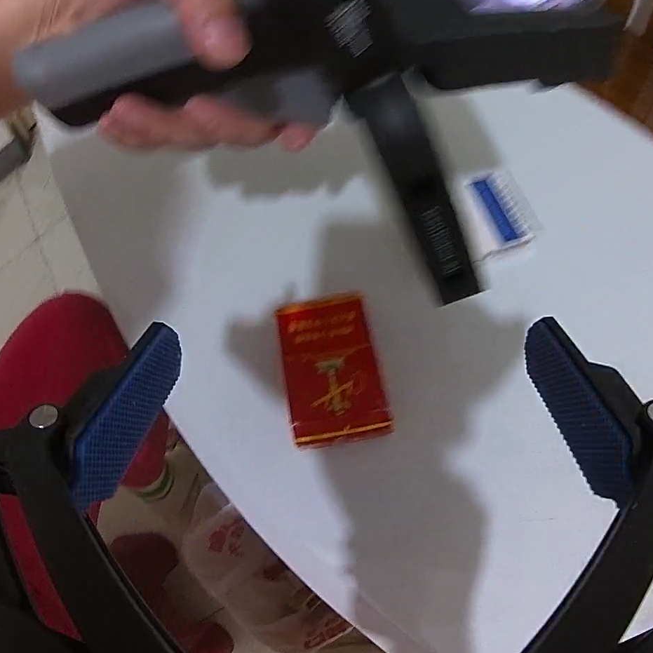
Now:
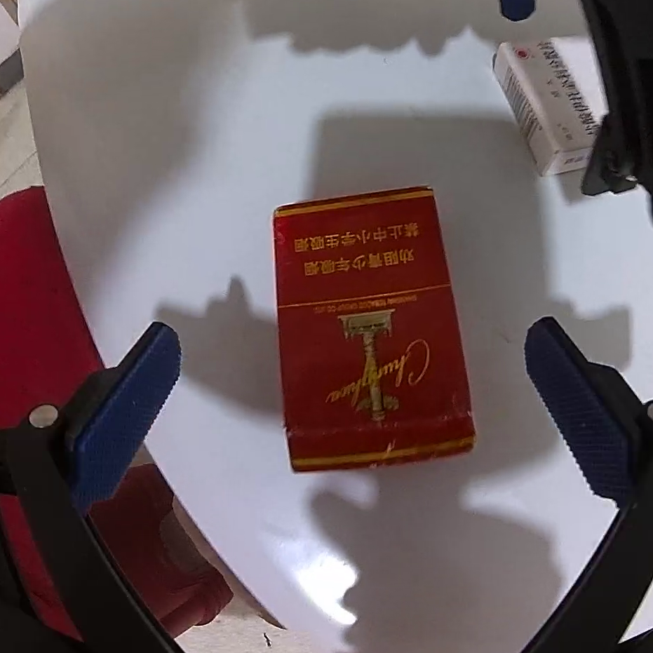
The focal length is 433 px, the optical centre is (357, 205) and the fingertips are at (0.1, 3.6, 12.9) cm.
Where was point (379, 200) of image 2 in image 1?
[333, 302]
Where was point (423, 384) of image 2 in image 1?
[362, 394]
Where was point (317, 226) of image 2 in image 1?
[300, 317]
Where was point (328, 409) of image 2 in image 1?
[313, 410]
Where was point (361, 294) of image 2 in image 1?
[326, 350]
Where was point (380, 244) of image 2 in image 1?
[334, 324]
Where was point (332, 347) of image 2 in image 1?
[313, 378]
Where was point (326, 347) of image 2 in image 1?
[310, 378]
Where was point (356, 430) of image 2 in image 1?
[328, 420]
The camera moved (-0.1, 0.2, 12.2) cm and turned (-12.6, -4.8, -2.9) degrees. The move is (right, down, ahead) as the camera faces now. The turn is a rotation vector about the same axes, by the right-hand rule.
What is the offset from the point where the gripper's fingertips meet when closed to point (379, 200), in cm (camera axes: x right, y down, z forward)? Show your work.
Same point in image 1: (333, 302)
Lens distortion: small
Corrected for the turn = (333, 302) rotated by (12.6, 4.8, 2.9) degrees = (367, 205)
Parallax in x = 367 - 379 = -12 px
Pixels from centre = 367 - 357 = 10 px
Depth = (focal length * move right - pixels from centre * move ahead) / parallax = (433 * (-0.1) - 10 * 12.2) / (-12) = (-43.3 - 122) / (-12) = -165.3 / (-12) = 13.8 cm
Right of the camera = (x - centre x) * depth / focal length = (379 - 357) * 13.8 / 433 = 0.7 cm
Down from the camera = (y - centre y) * depth / focal length = (200 - 205) * 13.8 / 433 = -0.2 cm
Offset = (right, down, depth) - fingertips = (0.7, -0.2, 13.8) - (0.1, 3.6, 12.9) = (0.6, -3.8, 0.9) cm
Is that point where the fingertips would close? no
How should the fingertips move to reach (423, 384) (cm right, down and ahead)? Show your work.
Same point in image 1: (362, 394)
Lens distortion: too large to triangulate
Estimated depth ≈ 11.6 cm
Right of the camera ≈ 1.9 cm
Down from the camera ≈ 5.2 cm
Offset = (right, down, depth) - fingertips = (1.9, 5.2, 11.6) - (0.1, 3.6, 12.9) = (1.8, 1.6, -1.3) cm
Is that point where the fingertips would close? maybe
